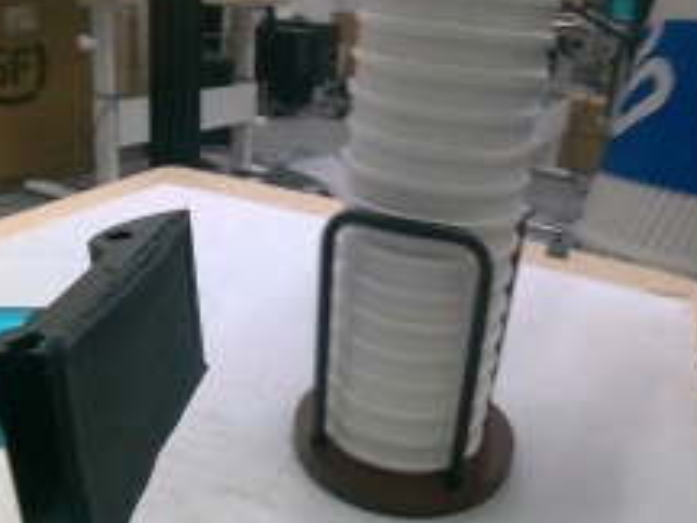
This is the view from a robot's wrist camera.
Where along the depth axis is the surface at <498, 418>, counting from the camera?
35.3 cm from the camera.
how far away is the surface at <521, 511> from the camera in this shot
31.0 cm or so.
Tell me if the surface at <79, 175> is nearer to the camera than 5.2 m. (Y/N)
Y.
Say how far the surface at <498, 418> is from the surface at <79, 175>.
Approximately 251.4 cm.
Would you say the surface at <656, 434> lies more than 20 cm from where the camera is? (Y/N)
Y.
